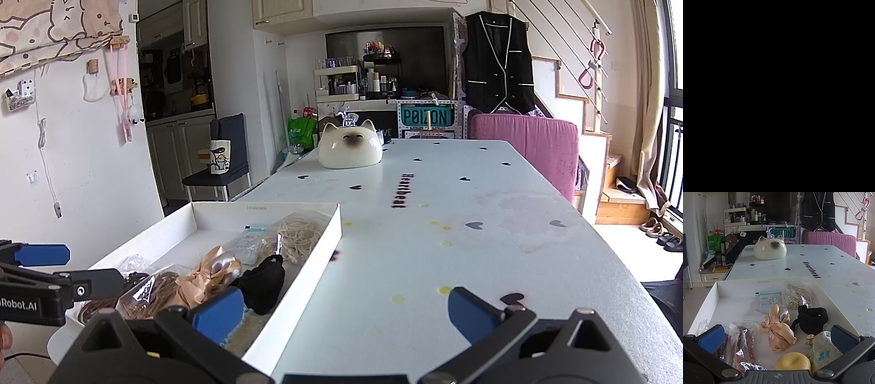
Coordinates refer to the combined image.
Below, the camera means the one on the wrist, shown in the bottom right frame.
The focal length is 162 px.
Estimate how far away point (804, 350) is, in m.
0.269
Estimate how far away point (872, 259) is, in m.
2.761
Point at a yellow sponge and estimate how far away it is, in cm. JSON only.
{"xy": [792, 362], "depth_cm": 19.9}
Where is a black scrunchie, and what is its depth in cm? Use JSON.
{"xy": [812, 319], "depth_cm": 28.7}
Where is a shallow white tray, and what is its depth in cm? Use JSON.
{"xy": [713, 297], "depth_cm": 39.2}
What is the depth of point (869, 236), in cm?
260.8
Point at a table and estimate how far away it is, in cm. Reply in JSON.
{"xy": [842, 269], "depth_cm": 70.0}
